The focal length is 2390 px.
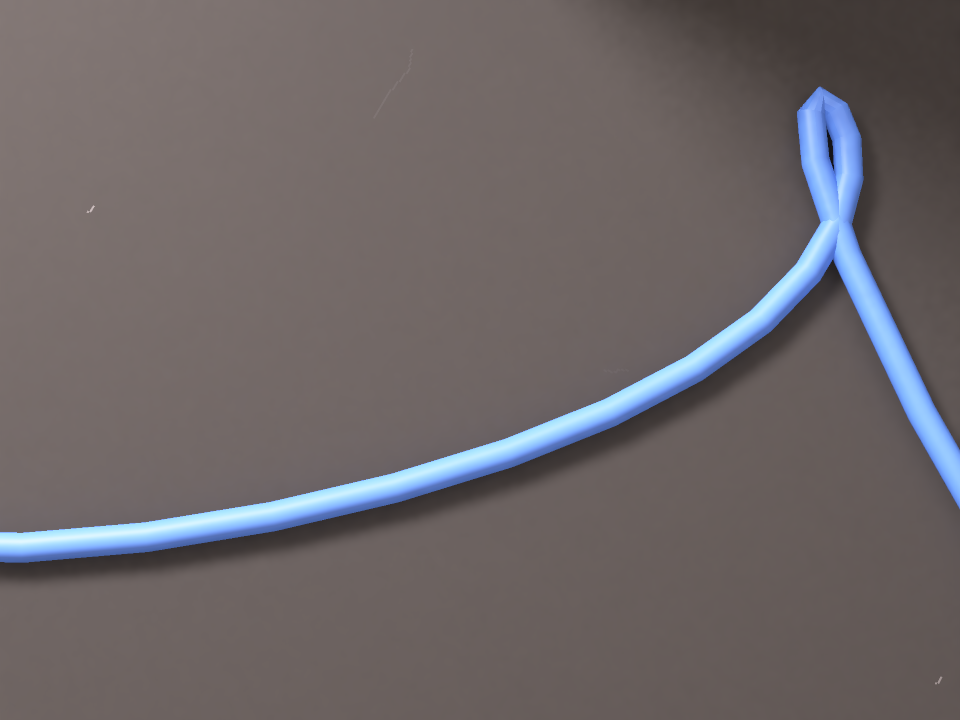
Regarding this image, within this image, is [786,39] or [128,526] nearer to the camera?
[128,526]

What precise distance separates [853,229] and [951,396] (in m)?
0.037

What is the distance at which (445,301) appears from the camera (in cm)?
44.8

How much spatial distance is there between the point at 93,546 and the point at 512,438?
0.257ft

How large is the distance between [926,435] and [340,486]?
0.109 m

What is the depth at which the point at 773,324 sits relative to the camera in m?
0.447

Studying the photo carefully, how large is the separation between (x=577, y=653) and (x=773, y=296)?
0.250 ft

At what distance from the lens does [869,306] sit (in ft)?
1.470

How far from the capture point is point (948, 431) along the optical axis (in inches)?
17.53

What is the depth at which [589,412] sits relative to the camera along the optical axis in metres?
0.440

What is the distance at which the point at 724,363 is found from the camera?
0.446m

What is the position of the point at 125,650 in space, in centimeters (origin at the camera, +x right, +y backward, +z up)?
(-6.4, -43.1, -5.2)

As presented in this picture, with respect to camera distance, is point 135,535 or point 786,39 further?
point 786,39

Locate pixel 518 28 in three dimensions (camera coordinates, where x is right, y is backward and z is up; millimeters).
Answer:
(7, -460, 64)

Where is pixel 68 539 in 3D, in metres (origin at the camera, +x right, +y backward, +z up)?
(-0.074, -0.429, -0.032)

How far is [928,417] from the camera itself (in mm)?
444

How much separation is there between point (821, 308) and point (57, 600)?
152 mm

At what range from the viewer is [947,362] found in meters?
0.452

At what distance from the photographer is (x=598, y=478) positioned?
0.443 metres

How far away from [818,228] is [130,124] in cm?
13.1
